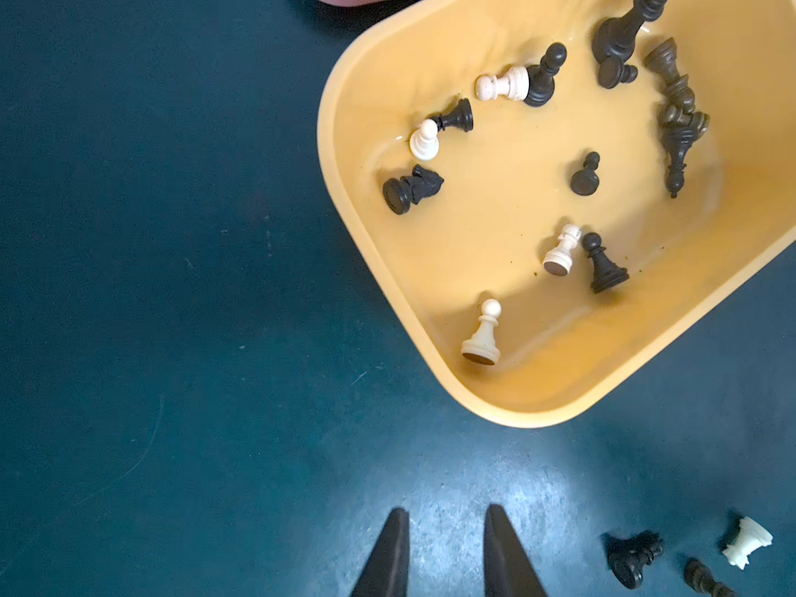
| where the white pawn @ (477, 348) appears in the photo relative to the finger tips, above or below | above |
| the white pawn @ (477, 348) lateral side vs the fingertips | right |
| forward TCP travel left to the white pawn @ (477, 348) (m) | 0.103 |
